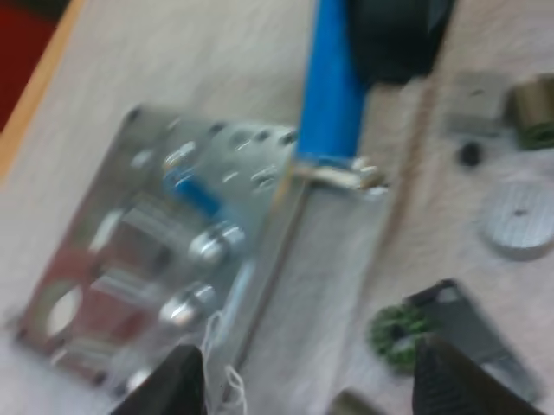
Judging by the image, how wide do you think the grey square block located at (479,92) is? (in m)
0.039 meters
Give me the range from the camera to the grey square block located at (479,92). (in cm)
38.3 centimeters
